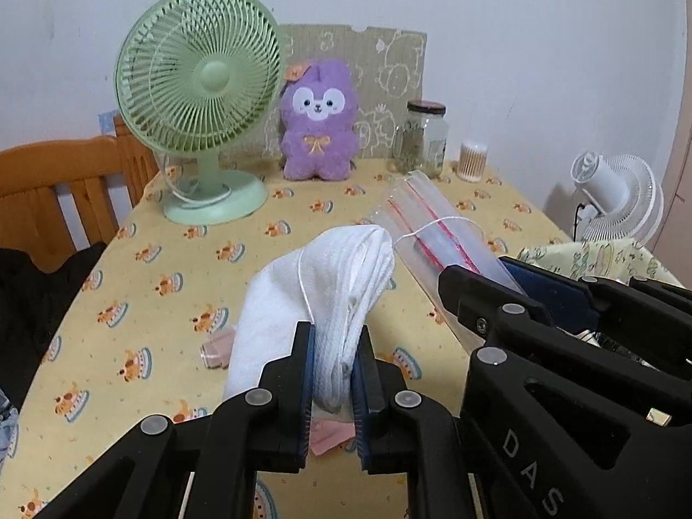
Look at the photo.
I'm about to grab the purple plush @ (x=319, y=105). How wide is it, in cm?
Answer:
13.0cm
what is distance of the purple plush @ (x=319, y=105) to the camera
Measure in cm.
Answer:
54.7cm
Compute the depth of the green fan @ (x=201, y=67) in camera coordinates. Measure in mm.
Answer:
314mm
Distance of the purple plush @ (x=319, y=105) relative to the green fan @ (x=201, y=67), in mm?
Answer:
268mm
